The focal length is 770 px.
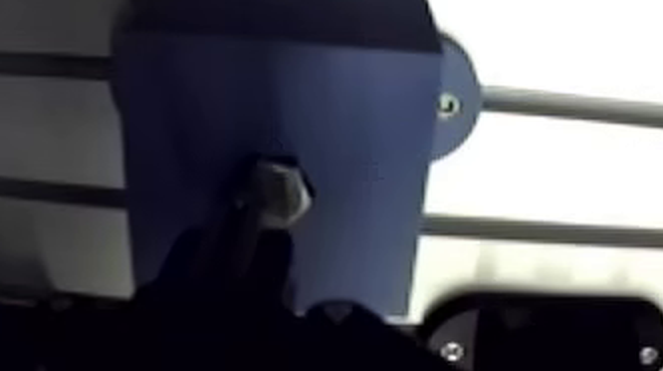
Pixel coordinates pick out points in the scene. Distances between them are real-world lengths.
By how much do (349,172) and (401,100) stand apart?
22 millimetres

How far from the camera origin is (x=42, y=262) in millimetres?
286

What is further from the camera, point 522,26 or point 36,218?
point 36,218

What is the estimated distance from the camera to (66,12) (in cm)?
23.6

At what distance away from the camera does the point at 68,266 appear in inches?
11.26

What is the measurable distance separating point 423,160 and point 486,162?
84 millimetres

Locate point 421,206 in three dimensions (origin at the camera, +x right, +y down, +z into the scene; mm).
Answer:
(22, 5, 185)

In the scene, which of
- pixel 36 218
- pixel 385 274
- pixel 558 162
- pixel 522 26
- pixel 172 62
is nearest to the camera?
pixel 172 62

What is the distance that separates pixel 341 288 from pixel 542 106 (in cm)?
10.2

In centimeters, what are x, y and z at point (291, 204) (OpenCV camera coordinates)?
(-0.9, 0.4, 17.9)

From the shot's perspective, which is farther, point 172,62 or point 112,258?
point 112,258

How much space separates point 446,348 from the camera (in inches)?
11.29

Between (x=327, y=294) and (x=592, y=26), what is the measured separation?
120 millimetres

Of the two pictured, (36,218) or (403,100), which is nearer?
(403,100)

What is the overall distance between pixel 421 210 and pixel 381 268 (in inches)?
0.77

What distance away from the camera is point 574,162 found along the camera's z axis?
0.255 m

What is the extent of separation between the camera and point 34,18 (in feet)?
0.778

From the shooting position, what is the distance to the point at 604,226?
0.276 m

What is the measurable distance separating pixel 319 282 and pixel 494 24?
9.9 cm

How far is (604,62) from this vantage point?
23.6 cm

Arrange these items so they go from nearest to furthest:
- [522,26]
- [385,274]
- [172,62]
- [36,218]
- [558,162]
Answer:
[172,62], [385,274], [522,26], [558,162], [36,218]

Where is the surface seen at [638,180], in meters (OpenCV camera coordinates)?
(0.109, -0.001, 0.257)

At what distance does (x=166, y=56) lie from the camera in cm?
16.9
